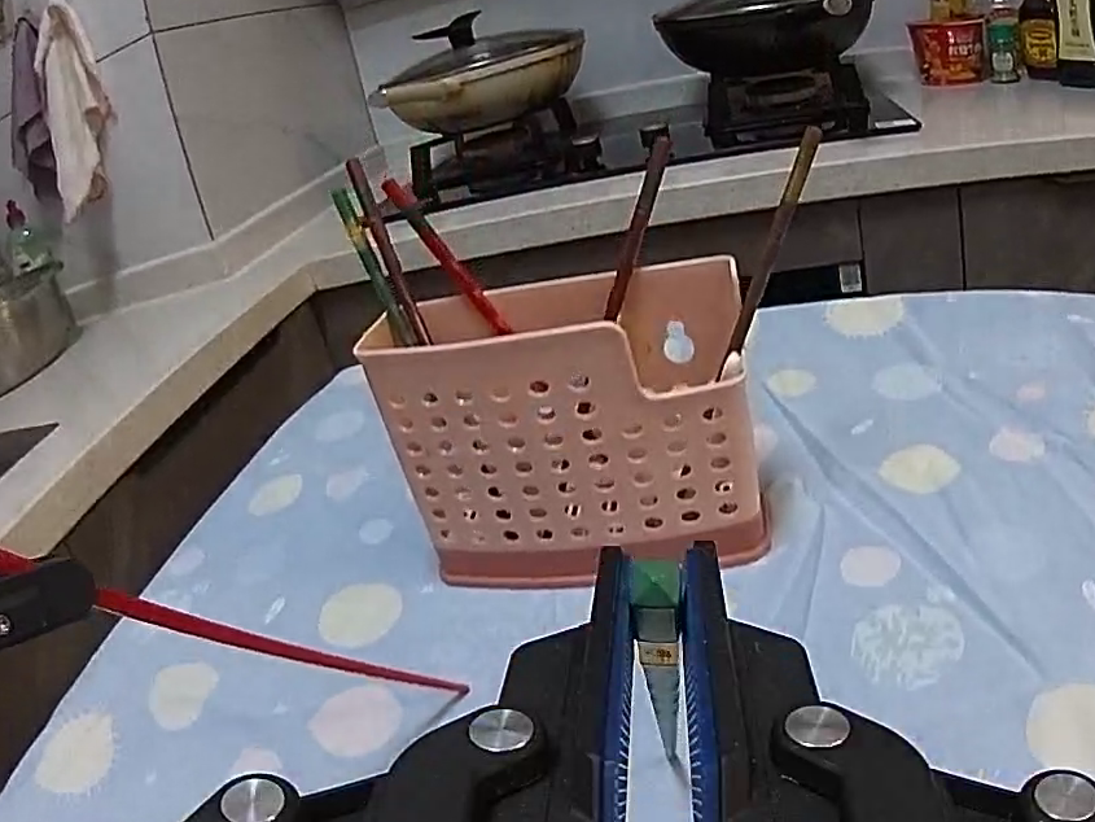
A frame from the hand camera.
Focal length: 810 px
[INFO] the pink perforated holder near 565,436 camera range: 14.9 inches.
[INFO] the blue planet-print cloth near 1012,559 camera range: 14.5 inches.
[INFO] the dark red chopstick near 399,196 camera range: 15.6 inches.
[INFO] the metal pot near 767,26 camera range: 38.4 inches.
